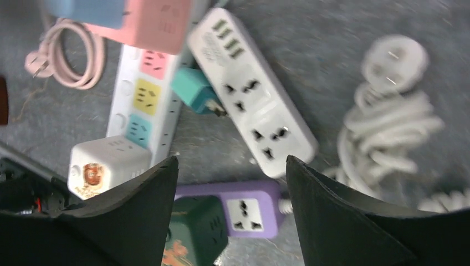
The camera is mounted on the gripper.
> Is the x-value of the white socket cube seen at 108,160 larger than that of the white power strip seen at 258,105 in the image?
No.
> Which piece, right or left, would the small teal plug seen at 191,88 land in if the picture were sliced top to bottom at a point between the small teal plug seen at 191,88 and the white socket cube seen at 108,160?
Right.
